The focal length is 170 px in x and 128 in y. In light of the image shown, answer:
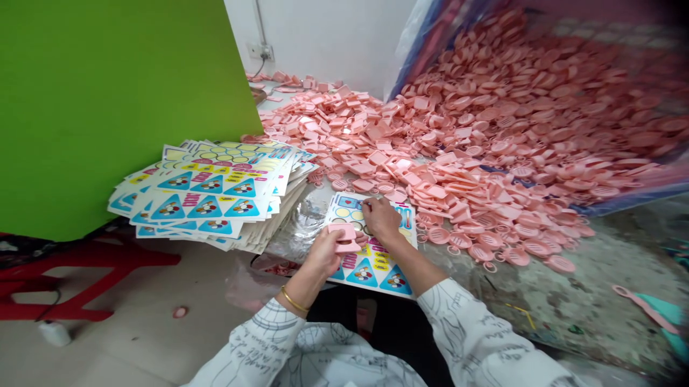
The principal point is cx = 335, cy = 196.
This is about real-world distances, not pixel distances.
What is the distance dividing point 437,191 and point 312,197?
347 millimetres

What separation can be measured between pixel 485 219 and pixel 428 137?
0.42 m

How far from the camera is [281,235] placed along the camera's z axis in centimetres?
38.9

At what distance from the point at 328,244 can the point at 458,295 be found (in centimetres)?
21.5

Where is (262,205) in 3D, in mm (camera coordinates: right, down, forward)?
(-135, 23, 319)

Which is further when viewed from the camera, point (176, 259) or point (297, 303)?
point (176, 259)

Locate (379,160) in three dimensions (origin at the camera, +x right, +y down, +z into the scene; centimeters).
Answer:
(14.3, -14.6, 54.1)

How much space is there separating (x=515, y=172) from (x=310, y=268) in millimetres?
750

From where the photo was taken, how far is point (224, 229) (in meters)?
0.30

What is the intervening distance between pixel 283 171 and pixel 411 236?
0.36 metres

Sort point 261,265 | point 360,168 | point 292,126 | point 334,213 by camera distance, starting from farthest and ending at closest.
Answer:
point 261,265
point 292,126
point 360,168
point 334,213

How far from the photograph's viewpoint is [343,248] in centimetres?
33.6

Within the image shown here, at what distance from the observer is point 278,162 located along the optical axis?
0.43m

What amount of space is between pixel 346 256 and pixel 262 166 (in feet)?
1.07

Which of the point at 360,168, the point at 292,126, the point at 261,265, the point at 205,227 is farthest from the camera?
the point at 261,265

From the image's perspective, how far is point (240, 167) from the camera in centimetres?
38.9

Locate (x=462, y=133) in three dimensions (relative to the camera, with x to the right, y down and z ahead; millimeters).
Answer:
(480, -311, 639)

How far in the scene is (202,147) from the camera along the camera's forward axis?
0.44m

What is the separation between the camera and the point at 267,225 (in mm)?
362

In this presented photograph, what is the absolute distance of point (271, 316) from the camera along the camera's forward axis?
0.23 meters

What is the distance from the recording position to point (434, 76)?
63.8 centimetres

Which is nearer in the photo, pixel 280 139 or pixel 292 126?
pixel 280 139

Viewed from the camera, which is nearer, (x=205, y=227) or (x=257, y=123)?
(x=205, y=227)
